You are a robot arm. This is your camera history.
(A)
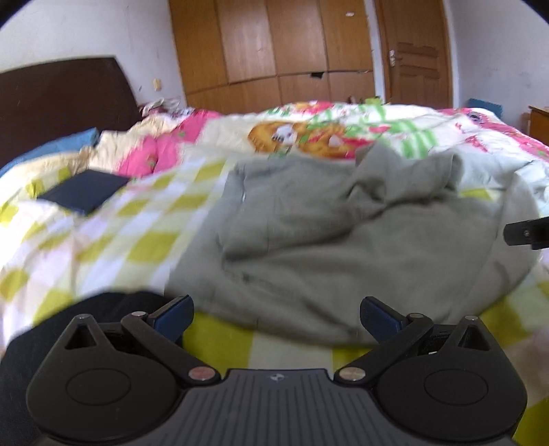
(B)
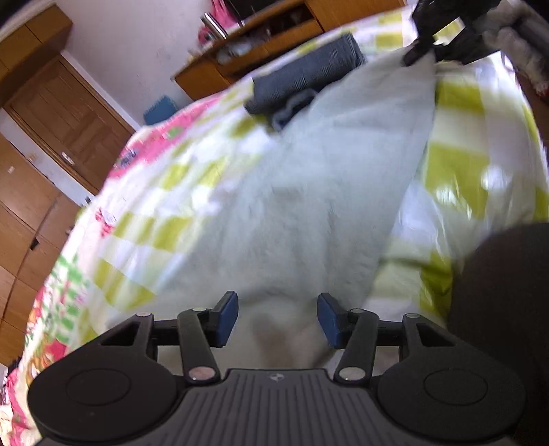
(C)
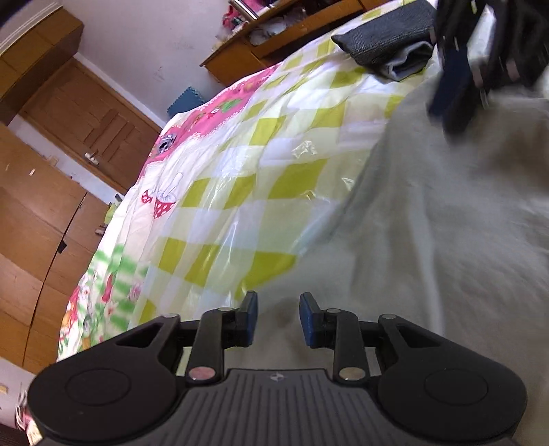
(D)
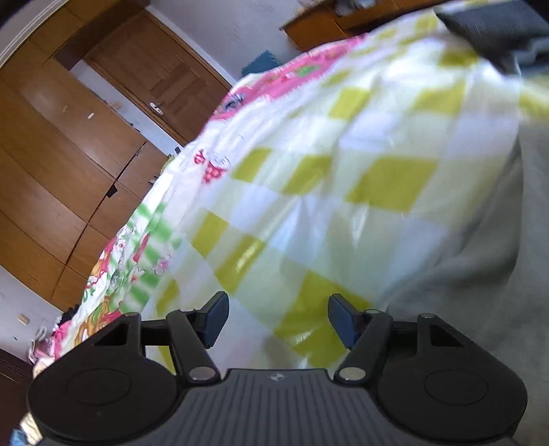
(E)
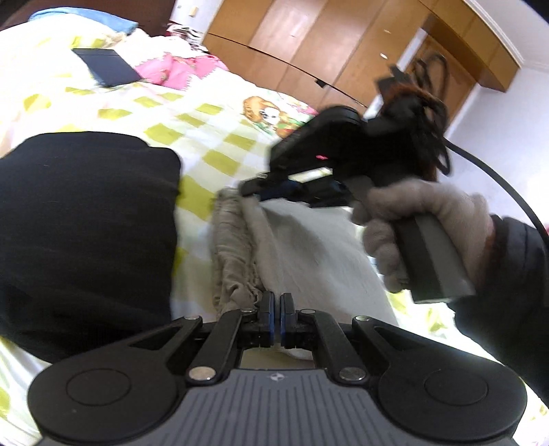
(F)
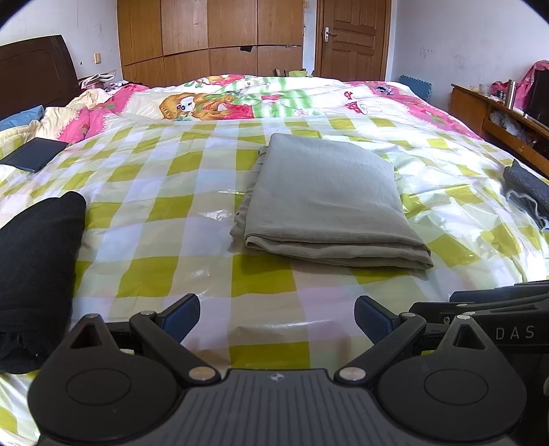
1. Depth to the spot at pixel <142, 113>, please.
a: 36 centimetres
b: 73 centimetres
b
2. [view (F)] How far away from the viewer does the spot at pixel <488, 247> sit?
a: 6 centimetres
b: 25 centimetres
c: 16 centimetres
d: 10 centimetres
b
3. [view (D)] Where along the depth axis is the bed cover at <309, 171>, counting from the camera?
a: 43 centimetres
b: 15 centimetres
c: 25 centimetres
c
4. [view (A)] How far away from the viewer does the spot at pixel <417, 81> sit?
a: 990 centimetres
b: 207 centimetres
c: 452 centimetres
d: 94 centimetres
b
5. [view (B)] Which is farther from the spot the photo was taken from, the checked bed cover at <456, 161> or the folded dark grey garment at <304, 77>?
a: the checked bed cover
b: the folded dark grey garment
b
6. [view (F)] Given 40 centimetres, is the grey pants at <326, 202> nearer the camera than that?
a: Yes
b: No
a
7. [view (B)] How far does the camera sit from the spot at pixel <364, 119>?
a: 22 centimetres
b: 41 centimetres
a
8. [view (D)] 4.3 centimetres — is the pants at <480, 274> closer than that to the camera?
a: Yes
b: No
b
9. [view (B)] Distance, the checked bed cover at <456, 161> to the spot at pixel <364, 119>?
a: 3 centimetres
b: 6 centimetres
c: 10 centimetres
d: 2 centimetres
c
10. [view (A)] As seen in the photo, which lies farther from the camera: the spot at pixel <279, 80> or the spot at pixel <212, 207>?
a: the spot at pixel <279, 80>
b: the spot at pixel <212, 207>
a
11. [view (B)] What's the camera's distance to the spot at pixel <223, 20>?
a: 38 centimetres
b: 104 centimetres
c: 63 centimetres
b
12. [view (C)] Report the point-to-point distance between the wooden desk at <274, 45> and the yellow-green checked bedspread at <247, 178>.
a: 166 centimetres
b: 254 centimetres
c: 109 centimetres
c
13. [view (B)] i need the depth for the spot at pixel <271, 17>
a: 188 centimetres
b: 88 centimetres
b
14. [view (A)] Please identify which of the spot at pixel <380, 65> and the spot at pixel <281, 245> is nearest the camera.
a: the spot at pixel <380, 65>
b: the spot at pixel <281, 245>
b
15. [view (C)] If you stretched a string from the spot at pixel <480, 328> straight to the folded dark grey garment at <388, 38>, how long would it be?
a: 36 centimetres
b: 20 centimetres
a
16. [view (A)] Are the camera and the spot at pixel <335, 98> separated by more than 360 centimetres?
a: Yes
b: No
b
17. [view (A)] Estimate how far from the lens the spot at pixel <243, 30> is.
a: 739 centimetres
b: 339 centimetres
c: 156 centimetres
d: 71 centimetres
c
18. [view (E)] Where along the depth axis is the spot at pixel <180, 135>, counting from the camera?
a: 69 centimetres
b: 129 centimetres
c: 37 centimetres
c
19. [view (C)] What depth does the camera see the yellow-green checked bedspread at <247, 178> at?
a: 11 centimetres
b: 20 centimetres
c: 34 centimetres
c
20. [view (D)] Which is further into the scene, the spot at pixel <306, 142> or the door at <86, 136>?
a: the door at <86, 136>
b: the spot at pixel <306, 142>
a
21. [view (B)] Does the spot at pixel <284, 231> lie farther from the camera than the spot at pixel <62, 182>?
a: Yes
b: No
b
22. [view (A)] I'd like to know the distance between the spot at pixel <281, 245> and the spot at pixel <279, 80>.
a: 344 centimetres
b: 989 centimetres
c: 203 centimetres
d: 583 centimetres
c
